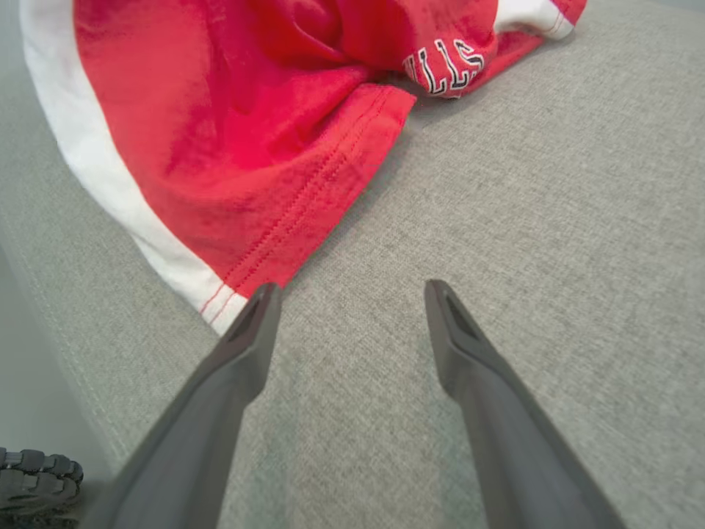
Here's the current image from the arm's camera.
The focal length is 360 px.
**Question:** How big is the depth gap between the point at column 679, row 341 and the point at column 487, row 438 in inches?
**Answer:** 1.4 inches.

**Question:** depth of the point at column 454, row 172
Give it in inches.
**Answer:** 6.2 inches or so.

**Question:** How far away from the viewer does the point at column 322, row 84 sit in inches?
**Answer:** About 6.6 inches.

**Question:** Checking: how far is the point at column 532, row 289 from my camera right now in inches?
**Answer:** It's about 4.8 inches away.

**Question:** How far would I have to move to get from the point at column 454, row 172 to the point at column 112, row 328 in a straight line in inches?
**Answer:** Estimated: 6.5 inches.

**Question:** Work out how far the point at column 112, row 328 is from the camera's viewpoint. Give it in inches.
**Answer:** The point at column 112, row 328 sits about 6.1 inches away.

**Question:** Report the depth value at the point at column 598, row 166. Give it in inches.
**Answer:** 5.9 inches from the camera.

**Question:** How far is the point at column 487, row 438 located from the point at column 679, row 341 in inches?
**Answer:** About 3.1 inches, straight-line.

